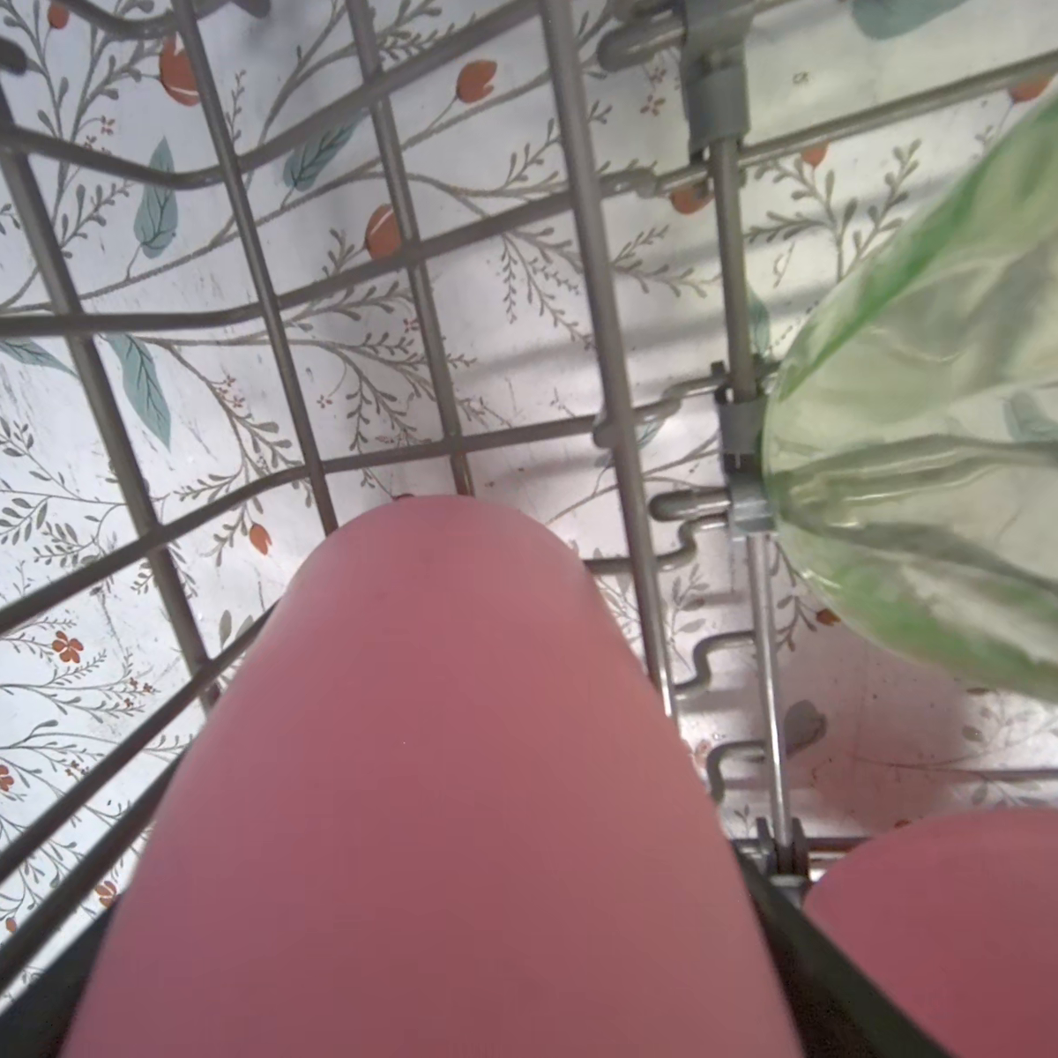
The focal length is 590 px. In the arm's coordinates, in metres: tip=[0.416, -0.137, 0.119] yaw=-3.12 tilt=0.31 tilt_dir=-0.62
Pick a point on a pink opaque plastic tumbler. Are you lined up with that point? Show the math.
Pink opaque plastic tumbler: pixel (1048, 938)
Going straight down, the gripper lands at: (522, 606)
Offset right in the image ≈ 0.107 m
Offset up in the image ≈ -0.024 m
Image right, in the arm's axes = (cos(yaw), sin(yaw)) = (cos(-3.12), sin(-3.12)) = (-1.000, -0.022)
Image up, in the arm's axes = (-sin(yaw), cos(yaw)) = (0.022, -1.000)
Move = offset right · image right + offset up · image up = 0.107 · (-1.000, -0.022) + (-0.024) · (0.022, -1.000) = (-0.108, 0.022) m
Goal = tip + move = (0.416, -0.137) + (-0.108, 0.022) = (0.308, -0.115) m
Distance to move = √((-0.108)² + 0.022²) = 0.110 m
Lined up (within 0.02 m)? 0.110 ≥ 0.02, so no
